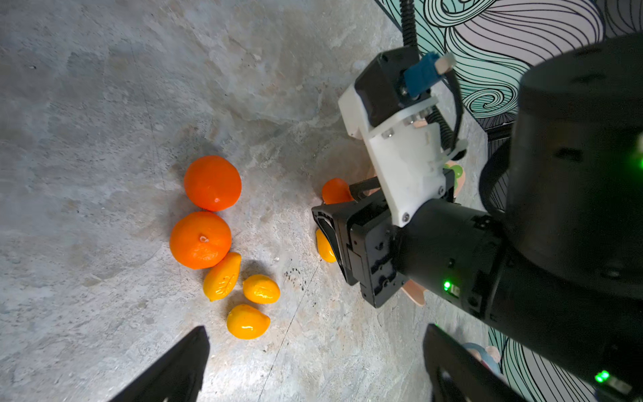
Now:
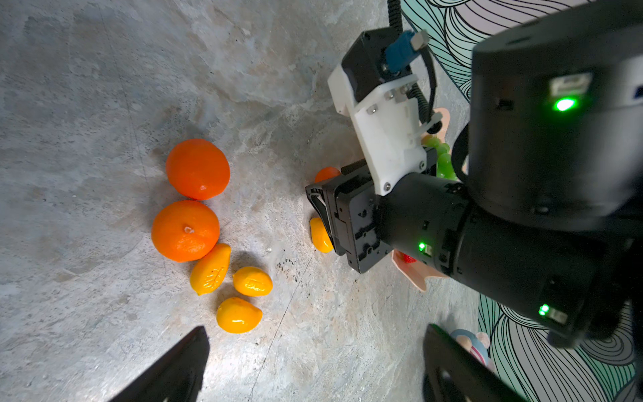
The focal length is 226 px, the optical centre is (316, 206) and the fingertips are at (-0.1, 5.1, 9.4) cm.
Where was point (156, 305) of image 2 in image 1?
[171, 310]
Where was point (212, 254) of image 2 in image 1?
[224, 262]
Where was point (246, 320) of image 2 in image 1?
[255, 326]
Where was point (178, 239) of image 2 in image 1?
[194, 248]
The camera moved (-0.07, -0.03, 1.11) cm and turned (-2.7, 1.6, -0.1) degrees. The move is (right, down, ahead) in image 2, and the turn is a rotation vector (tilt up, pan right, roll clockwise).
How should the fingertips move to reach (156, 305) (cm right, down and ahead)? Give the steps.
Match in image 1: (171, 310)
Lens distortion: small
Corrected for the turn = (171, 310) rotated by (2.7, -1.6, 0.1) degrees = (165, 299)
Disparity in x = 165 - 156 = 9 px, too small to triangulate
Depth by eye ≈ 16.9 cm
Right of the camera ≈ -12.0 cm
Down from the camera ≈ 6.9 cm
From the fingertips = (right, down, depth) - fingertips = (-12.0, 6.9, 16.9) - (-0.1, 5.1, 9.4) = (-11.9, 1.8, 7.5) cm
Between the fingers? no
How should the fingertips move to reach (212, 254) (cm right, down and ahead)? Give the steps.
Match in image 1: (224, 262)
Lens distortion: small
Corrected for the turn = (224, 262) rotated by (2.7, -1.6, 0.1) degrees = (217, 251)
Disparity in x = 217 - 212 = 5 px, too small to triangulate
Depth by eye ≈ 17.7 cm
Right of the camera ≈ -8.2 cm
Down from the camera ≈ 3.5 cm
From the fingertips = (right, down, depth) - fingertips = (-8.2, 3.5, 17.7) - (-0.1, 5.1, 9.4) = (-8.1, -1.6, 8.3) cm
Between the fingers? no
